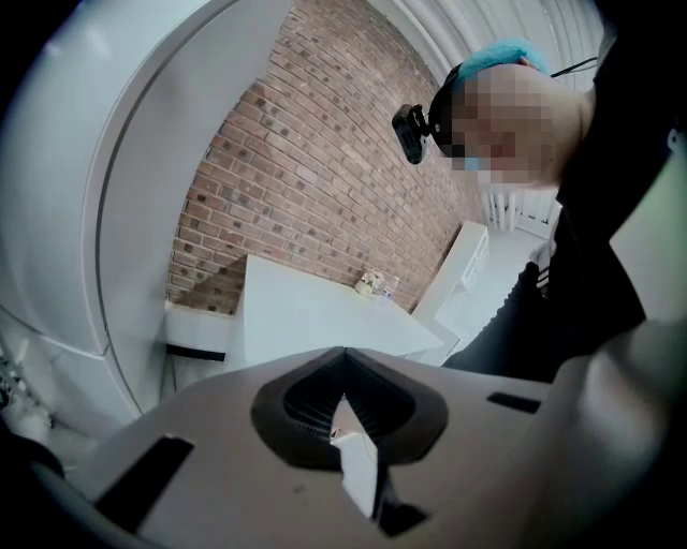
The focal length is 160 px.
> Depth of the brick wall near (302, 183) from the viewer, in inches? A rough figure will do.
26
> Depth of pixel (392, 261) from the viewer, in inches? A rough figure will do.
48
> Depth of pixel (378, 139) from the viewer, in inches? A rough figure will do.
29
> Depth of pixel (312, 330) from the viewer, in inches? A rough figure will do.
17
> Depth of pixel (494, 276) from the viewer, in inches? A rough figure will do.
76
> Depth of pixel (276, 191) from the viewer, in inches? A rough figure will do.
25
